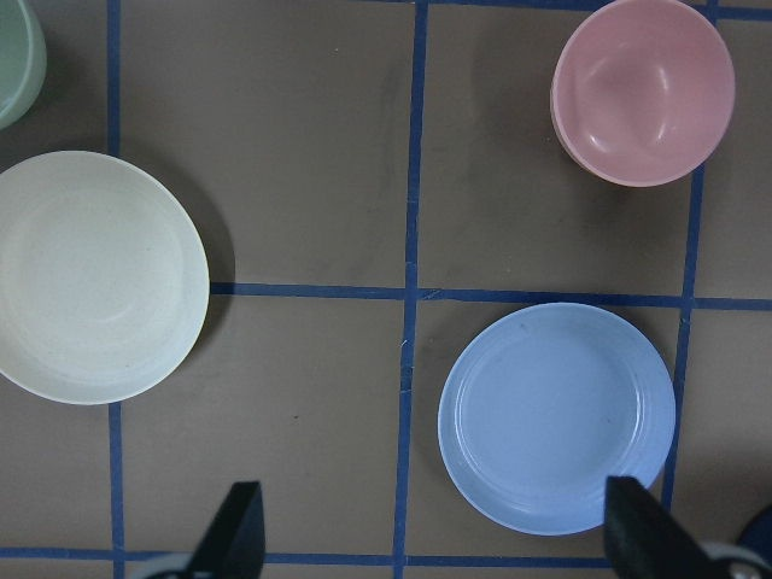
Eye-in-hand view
A hand reaching in from which edge of the photo is less likely to knock the pink plate @ (642, 99), right or left?
A. left
B. right
A
If a curtain were drawn across the photo starting from the left edge, would the pink plate @ (642, 99) be hidden before the centre is?
A. no
B. yes
A
If the blue plate @ (559, 403) were slid straight up to the top edge of the photo, would it still be in the right half?
A. no
B. yes
B
